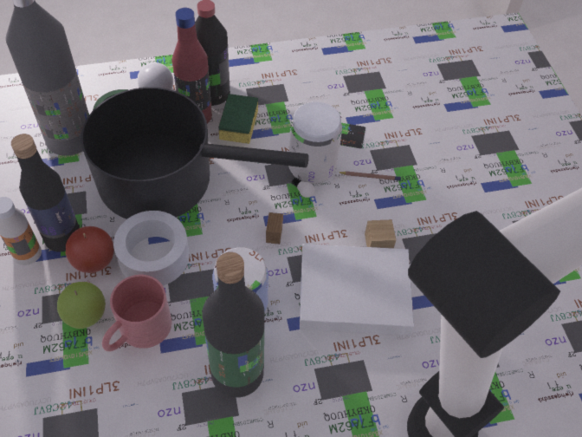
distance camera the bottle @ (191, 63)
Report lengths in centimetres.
112.3 cm.
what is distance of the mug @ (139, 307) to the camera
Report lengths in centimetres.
102.7 cm.
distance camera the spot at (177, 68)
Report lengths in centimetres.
113.3 cm.
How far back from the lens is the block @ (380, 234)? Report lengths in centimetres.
107.7 cm.
